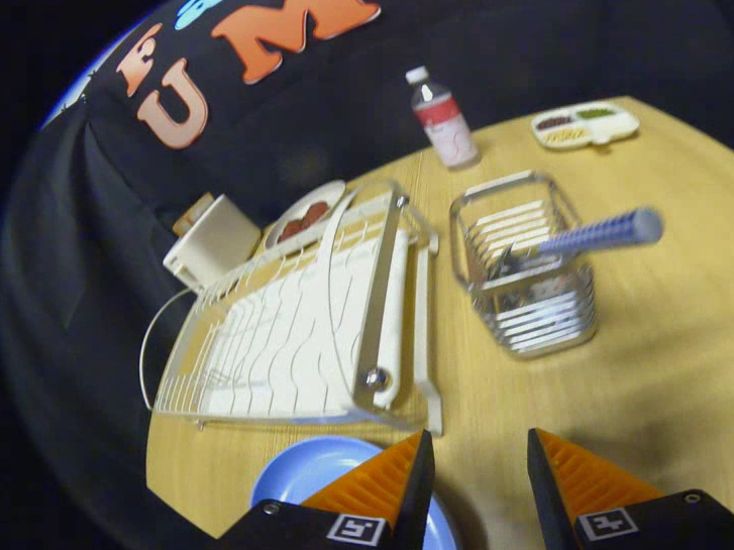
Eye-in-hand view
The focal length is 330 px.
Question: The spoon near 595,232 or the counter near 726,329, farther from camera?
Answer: counter

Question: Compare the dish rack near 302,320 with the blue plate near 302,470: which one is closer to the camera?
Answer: blue plate

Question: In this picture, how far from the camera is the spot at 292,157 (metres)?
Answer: 0.774

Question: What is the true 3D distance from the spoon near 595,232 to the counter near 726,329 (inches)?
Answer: 6.7

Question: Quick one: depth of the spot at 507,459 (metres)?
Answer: 0.168

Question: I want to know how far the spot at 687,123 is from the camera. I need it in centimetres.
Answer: 38.1

